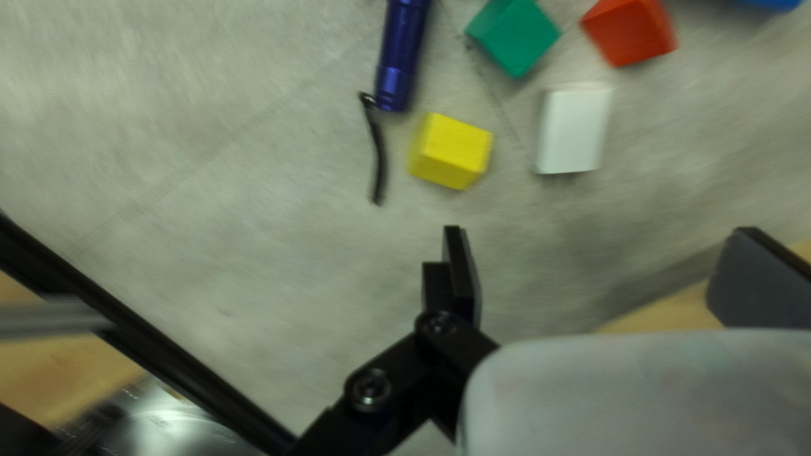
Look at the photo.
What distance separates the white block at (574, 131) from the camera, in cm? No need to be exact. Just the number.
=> 28
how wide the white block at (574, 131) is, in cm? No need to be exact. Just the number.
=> 4
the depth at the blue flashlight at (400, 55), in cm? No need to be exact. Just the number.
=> 25
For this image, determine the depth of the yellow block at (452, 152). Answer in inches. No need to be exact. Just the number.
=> 11
